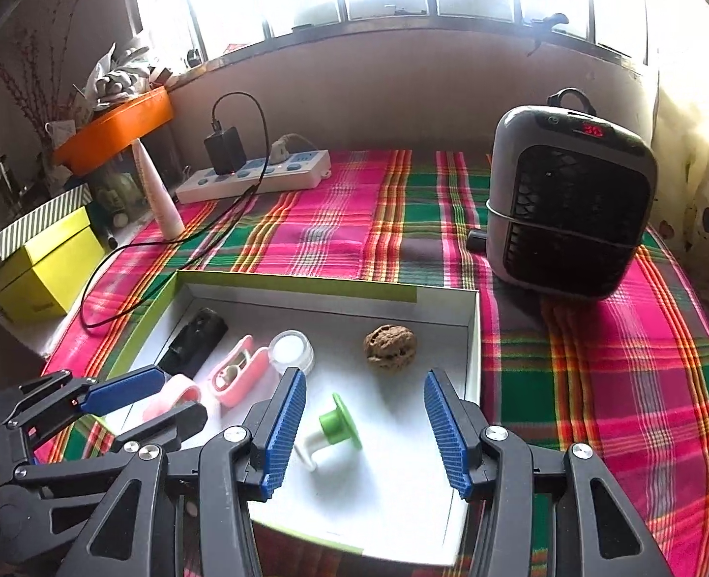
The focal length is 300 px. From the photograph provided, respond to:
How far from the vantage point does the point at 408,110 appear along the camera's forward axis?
418mm

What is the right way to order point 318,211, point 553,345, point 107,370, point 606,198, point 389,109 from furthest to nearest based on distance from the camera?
point 389,109 → point 318,211 → point 107,370 → point 553,345 → point 606,198

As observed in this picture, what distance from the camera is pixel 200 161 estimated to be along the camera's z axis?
0.541m

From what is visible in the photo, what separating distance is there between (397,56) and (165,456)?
51.6 cm

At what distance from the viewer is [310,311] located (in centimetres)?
22.2

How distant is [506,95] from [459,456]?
49.6 cm

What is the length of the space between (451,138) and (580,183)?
35.1cm

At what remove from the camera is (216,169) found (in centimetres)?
40.4

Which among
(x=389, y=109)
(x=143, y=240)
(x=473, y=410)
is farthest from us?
(x=389, y=109)

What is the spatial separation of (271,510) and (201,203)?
43.2cm

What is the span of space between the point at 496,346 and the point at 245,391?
0.545 feet

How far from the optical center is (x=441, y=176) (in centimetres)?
35.2

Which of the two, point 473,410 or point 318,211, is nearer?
point 473,410

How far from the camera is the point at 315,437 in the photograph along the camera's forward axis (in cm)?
13.3

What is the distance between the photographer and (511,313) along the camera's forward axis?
0.194 meters

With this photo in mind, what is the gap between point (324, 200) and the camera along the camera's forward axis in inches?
13.59

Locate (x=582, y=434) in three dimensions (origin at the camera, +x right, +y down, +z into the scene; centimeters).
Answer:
(13.3, 8.4, 12.4)

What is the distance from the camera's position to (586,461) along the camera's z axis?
5.3 cm

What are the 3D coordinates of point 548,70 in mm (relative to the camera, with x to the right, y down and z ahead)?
(298, -345, 306)

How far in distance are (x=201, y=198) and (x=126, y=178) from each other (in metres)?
0.186

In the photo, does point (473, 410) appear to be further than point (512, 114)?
No

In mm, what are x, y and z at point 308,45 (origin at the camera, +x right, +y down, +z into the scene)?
(-78, -397, 372)

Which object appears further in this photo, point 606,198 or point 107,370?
point 107,370
